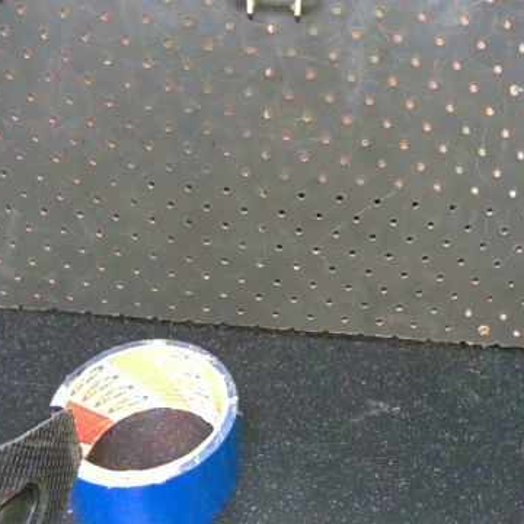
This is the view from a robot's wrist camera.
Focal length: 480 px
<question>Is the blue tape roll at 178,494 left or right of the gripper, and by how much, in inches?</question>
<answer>left: 2.2 in</answer>
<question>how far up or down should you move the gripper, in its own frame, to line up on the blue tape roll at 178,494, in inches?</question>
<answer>down: 4.4 in</answer>
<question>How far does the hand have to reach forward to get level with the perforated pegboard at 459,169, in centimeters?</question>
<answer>23.2 cm</answer>
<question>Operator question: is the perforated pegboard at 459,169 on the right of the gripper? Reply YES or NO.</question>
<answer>YES</answer>
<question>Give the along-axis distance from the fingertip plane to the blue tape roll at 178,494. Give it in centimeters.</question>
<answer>6.1 cm</answer>
